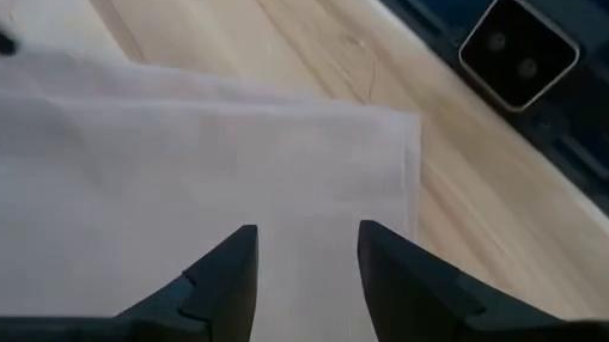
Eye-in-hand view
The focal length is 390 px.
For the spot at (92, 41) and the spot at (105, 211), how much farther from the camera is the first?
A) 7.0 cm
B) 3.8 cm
B
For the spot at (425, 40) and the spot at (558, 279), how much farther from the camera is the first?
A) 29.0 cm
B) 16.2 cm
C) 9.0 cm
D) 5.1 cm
D
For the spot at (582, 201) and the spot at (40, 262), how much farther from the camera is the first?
2.9 cm
